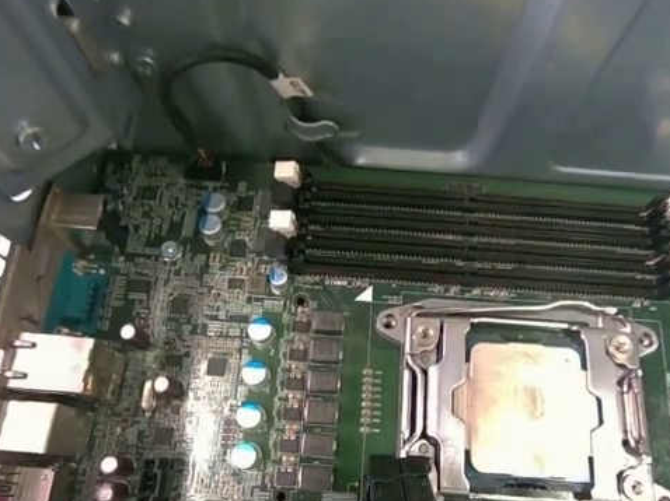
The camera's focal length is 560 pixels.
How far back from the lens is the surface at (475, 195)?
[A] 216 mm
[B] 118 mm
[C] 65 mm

[A]

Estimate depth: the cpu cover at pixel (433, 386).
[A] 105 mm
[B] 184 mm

[B]

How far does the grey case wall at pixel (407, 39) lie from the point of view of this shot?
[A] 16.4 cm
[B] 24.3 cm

[A]

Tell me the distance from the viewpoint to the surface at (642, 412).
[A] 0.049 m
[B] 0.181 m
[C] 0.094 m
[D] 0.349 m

[B]

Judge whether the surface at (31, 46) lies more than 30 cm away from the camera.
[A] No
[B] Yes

[A]

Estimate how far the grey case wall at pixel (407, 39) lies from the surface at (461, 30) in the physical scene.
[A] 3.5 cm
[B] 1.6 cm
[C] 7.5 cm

[B]

